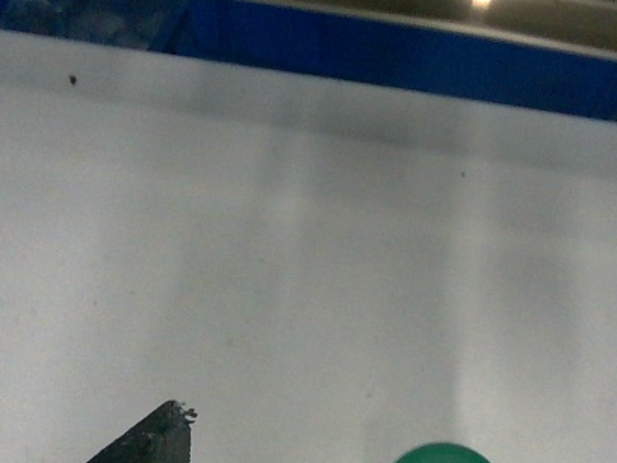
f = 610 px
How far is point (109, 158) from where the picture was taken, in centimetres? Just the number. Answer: 30.7
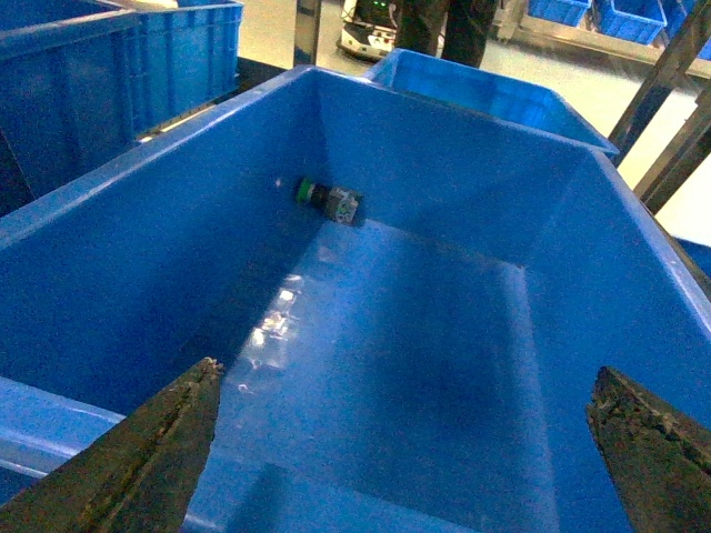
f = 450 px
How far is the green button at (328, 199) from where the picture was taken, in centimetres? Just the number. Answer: 56.8
